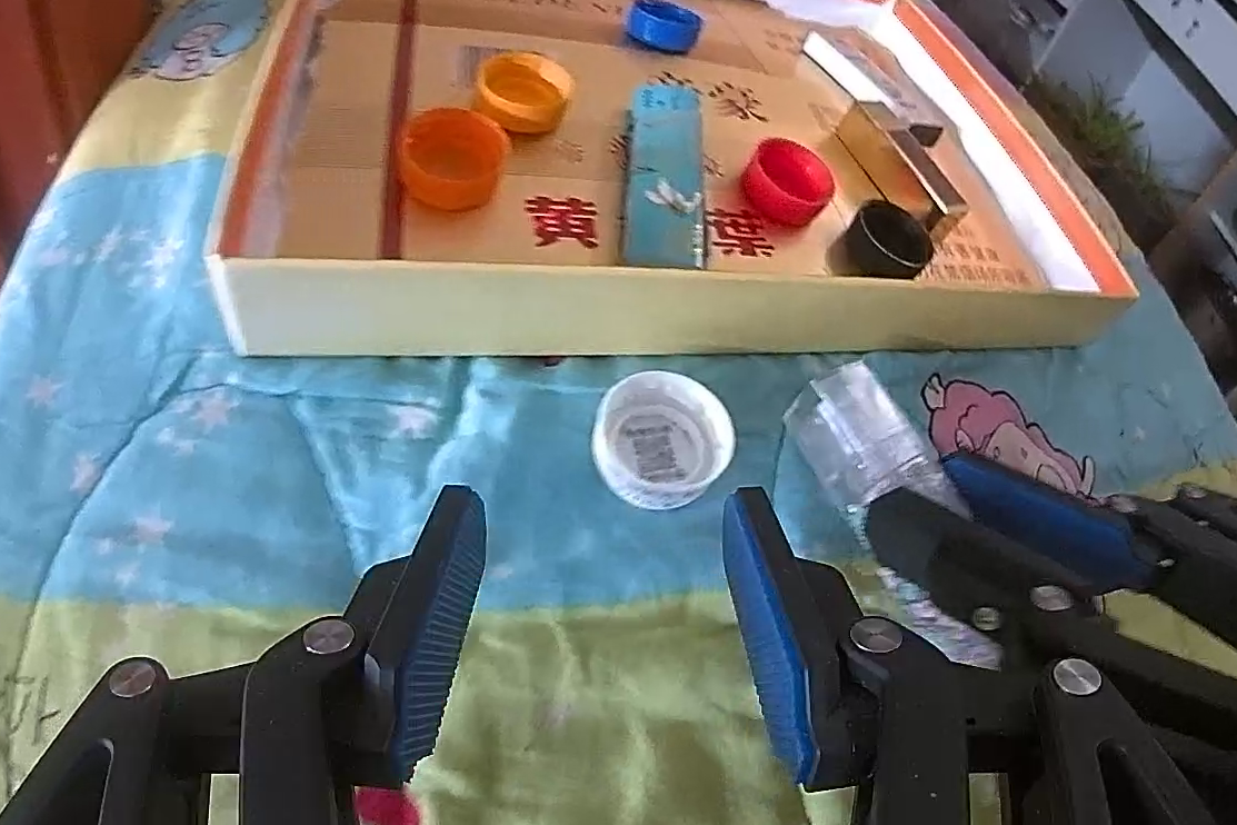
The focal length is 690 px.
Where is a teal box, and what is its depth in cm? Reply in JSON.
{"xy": [662, 177], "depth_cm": 19.4}
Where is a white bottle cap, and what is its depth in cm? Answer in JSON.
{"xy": [662, 438], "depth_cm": 15.1}
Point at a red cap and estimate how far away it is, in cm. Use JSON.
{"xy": [786, 182], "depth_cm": 22.6}
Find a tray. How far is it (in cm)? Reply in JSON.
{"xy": [621, 309], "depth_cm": 15.3}
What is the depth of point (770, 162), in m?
0.22
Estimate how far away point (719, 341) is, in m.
0.17
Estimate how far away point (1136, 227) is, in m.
1.05
